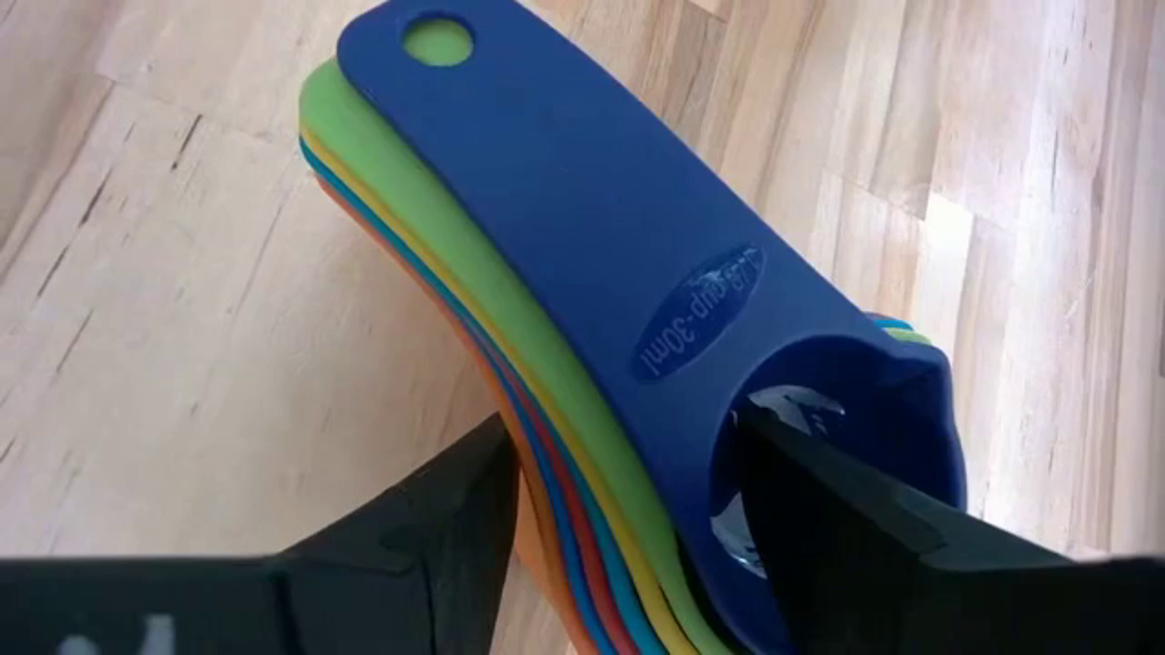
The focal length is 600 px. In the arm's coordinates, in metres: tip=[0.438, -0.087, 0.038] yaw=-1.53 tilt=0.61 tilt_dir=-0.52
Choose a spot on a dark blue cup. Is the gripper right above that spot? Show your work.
Dark blue cup: pixel (674, 310)
Spot straight below the gripper: (631, 429)
Gap right in the image ≈ -0.008 m (as if seen from straight overhead; perspective puts the point's pixel right of the landing spot)
Gap up in the image ≈ 0.016 m
Image right, in the arm's axes = (cos(yaw), sin(yaw)) = (cos(-1.53), sin(-1.53)) = (0.041, -0.999)
Image up, in the arm's axes = (-sin(yaw), cos(yaw)) = (0.999, 0.041)
Move = gap right × image right + gap up × image up = -0.008 × (0.041, -0.999) + 0.016 × (0.999, 0.041) = (0.016, 0.009) m
New position = tip + move = (0.438, -0.087) + (0.016, 0.009) = (0.454, -0.078) m
Length of the move = √(0.016² + 0.009²) = 0.018 m
Lined up (within 0.02 m)? 0.018 < 0.02, so yes
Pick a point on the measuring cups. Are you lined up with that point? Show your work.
Measuring cups: pixel (619, 346)
Spot straight below the gripper: (631, 429)
Gap right in the image ≈ -0.016 m
Gap up in the image ≈ 0.012 m
Image right, in the arm's axes = (cos(yaw), sin(yaw)) = (cos(-1.53), sin(-1.53)) = (0.041, -0.999)
Image up, in the arm's axes = (-sin(yaw), cos(yaw)) = (0.999, 0.041)
Move = gap right × image right + gap up × image up = -0.016 × (0.041, -0.999) + 0.012 × (0.999, 0.041) = (0.011, 0.016) m
New position = tip + move = (0.438, -0.087) + (0.011, 0.016) = (0.449, -0.071) m
Length of the move = √(0.011² + 0.016²) = 0.019 m
Lined up (within 0.02 m)? 0.019 < 0.02, so yes
